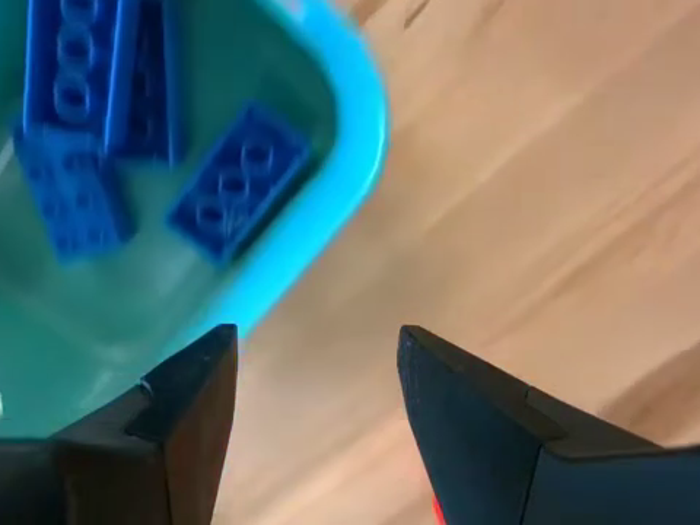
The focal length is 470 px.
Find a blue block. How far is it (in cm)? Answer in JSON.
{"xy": [239, 188], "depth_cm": 20.4}
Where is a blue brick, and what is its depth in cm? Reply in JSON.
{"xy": [142, 139], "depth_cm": 19.3}
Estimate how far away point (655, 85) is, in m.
0.20
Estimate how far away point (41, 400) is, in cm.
22.0
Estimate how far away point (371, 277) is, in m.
0.23
